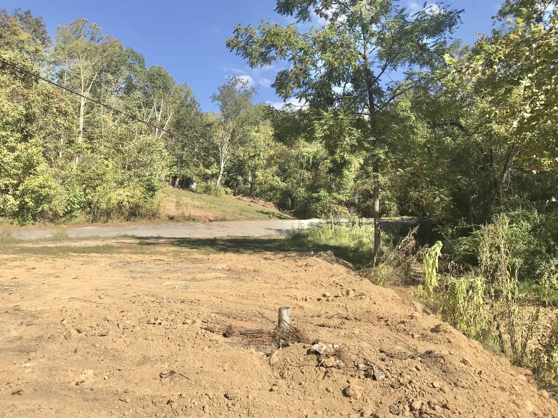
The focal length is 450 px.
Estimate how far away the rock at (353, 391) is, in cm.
395.0
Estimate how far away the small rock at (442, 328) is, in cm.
605.0
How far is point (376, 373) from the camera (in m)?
4.295
